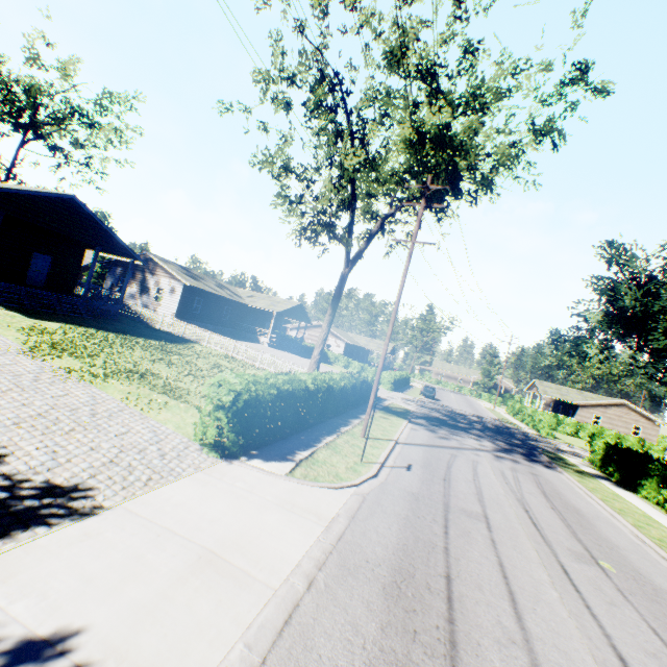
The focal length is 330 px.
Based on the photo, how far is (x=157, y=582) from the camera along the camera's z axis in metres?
4.44

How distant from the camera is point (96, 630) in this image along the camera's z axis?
3627 millimetres

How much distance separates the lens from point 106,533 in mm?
5148

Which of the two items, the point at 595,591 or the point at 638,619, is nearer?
the point at 638,619

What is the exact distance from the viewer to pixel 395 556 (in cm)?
657

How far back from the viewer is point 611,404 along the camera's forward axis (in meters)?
50.5

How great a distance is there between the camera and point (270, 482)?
26.9 ft

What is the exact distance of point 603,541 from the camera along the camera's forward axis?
10.3 metres

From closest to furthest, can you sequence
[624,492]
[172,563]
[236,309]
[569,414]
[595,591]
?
1. [172,563]
2. [595,591]
3. [624,492]
4. [236,309]
5. [569,414]

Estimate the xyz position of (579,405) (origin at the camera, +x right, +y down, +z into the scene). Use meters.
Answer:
(38.15, 11.21, 51.62)

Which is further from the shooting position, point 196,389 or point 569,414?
point 569,414

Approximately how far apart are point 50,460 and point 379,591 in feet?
21.5

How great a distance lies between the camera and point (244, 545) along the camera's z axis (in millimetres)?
5648

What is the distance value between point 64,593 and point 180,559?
1381mm

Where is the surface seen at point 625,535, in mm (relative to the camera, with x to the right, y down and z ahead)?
(9991, 6892, 11398)

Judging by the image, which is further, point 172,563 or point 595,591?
point 595,591

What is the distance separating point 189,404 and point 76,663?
28.6 ft

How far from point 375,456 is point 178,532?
26.3ft

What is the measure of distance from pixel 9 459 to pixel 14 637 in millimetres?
3911

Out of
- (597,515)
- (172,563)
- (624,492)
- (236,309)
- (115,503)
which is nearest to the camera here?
(172,563)

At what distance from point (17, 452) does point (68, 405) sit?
2685 mm

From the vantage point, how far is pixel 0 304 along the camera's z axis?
1627 cm

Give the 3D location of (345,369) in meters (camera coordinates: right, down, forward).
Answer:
(1.82, 5.45, 50.53)
